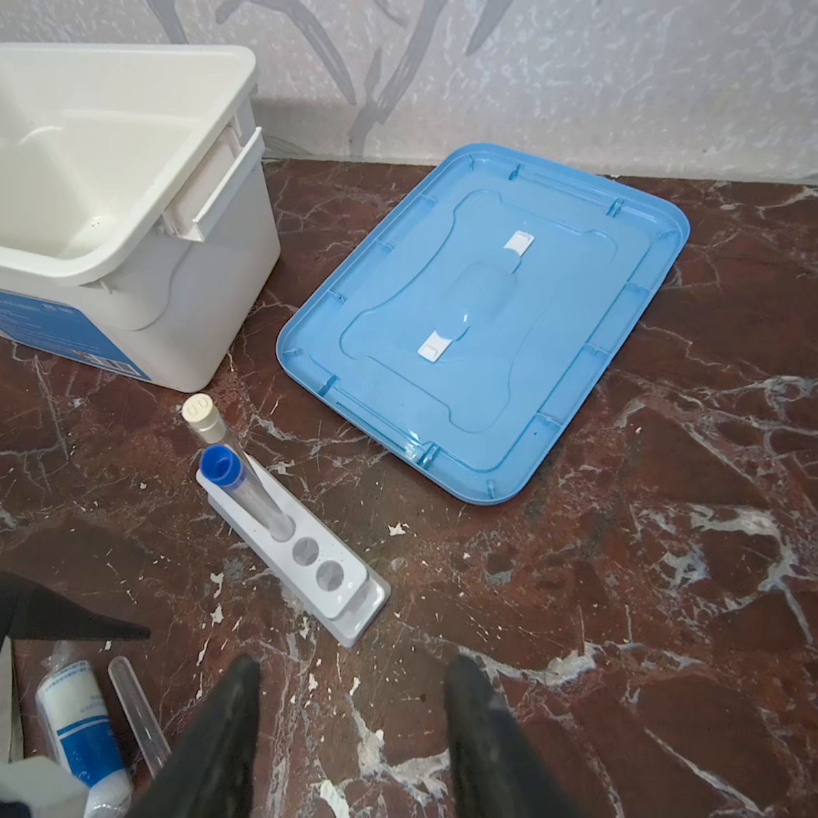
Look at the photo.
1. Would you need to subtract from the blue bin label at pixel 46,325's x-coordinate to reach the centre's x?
no
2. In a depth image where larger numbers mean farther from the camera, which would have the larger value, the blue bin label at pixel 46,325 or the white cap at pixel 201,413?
the blue bin label
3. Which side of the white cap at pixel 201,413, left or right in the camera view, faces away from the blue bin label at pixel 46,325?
right
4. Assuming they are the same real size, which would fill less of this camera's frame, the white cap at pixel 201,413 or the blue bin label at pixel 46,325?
the blue bin label
